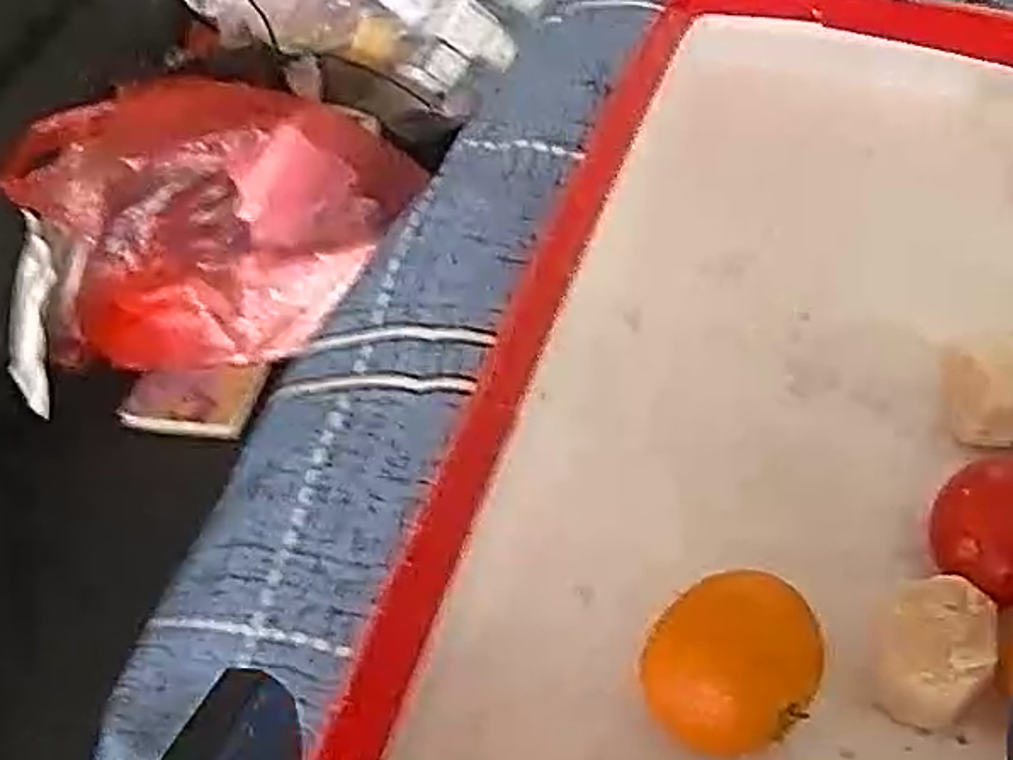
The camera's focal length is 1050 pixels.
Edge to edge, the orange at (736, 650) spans 3.6 cm.
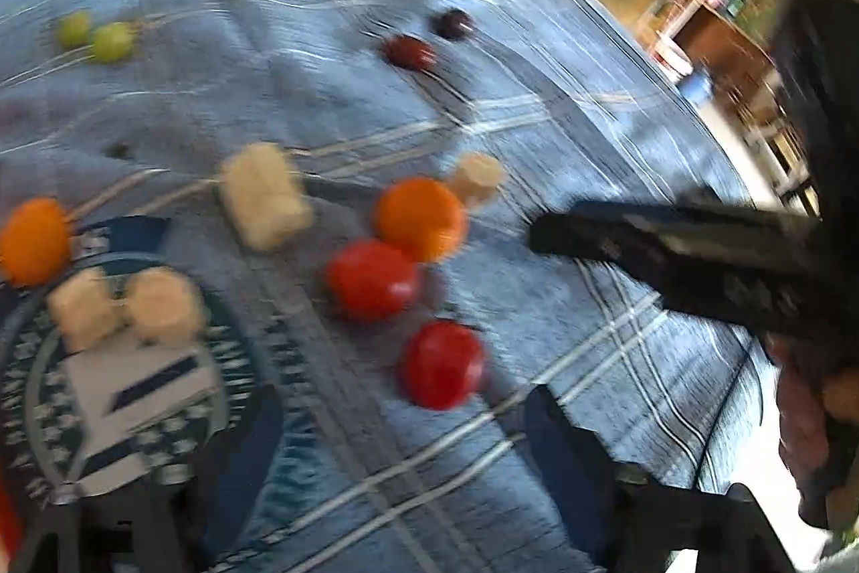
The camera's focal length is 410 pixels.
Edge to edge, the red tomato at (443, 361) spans 3.0 cm.
